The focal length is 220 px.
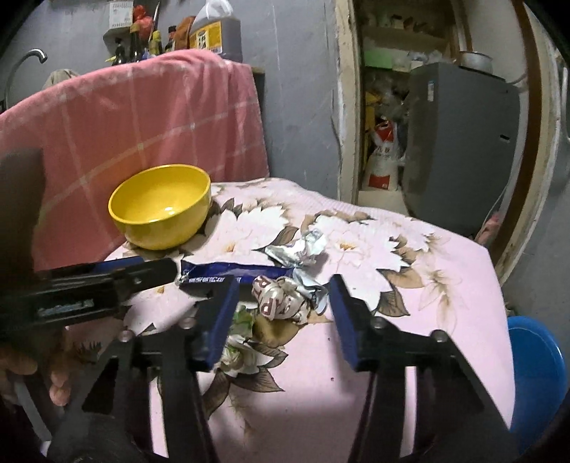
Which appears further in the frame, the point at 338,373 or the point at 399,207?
the point at 399,207

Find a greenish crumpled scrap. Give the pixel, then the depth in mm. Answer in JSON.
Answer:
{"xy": [239, 342], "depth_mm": 133}

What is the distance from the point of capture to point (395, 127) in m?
1.211

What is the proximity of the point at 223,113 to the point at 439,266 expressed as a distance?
42.8 cm

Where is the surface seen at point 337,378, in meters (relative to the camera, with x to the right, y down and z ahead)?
(0.038, 0.101, 0.115)

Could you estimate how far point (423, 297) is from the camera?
0.141 m

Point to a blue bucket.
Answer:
[534,378]

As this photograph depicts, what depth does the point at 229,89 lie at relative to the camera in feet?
1.223

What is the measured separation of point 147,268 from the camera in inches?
5.02

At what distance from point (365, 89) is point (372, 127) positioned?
27.0 centimetres

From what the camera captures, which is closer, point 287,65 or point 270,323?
point 270,323

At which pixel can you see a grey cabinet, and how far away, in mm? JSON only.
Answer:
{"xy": [460, 150], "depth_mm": 661}

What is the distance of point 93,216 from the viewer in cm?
20.5

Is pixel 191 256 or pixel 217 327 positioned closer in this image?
pixel 217 327

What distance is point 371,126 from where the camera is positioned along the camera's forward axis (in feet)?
4.118

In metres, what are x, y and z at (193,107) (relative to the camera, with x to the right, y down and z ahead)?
(-0.147, -0.201, 0.308)

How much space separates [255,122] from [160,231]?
0.385m

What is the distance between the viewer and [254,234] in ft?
0.779

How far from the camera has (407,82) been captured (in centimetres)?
111.4

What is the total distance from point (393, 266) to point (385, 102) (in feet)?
4.743

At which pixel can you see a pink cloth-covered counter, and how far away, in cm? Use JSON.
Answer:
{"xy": [135, 114], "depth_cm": 22.3}
